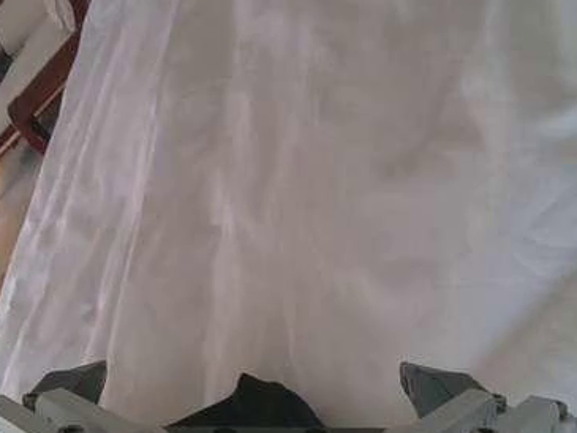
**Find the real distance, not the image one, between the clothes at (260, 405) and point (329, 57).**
0.273 m

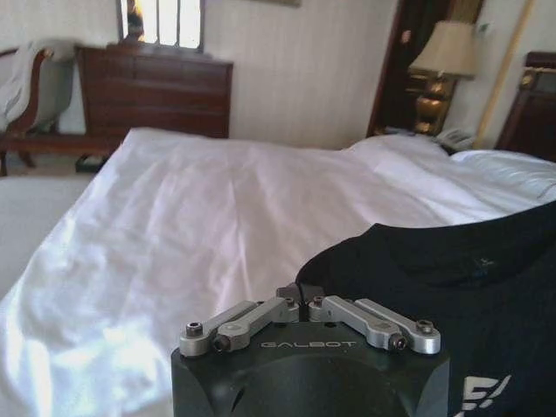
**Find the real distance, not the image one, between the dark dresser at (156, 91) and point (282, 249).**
2.400 m

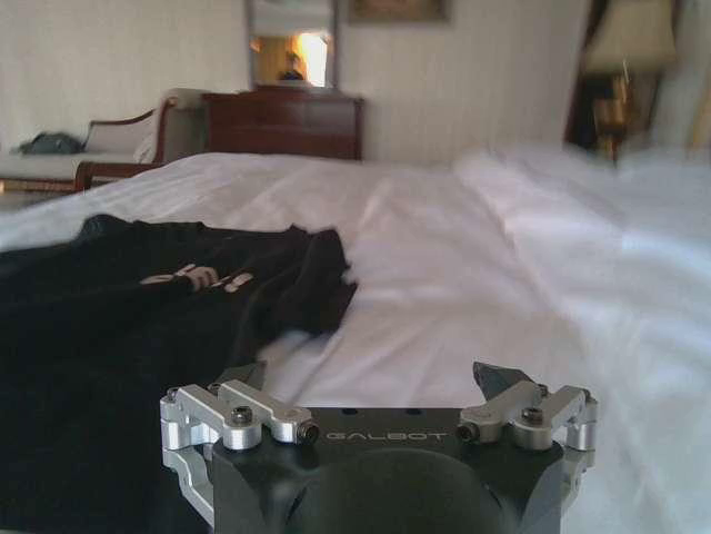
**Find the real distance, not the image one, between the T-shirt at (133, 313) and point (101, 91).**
3.902 m

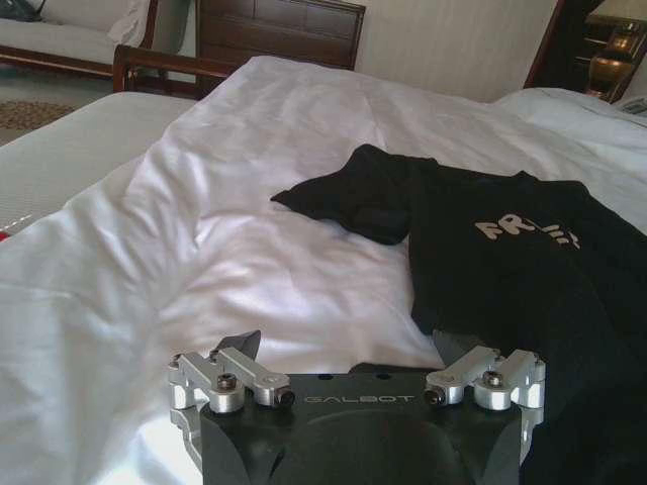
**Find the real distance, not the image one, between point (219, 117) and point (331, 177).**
0.347 m

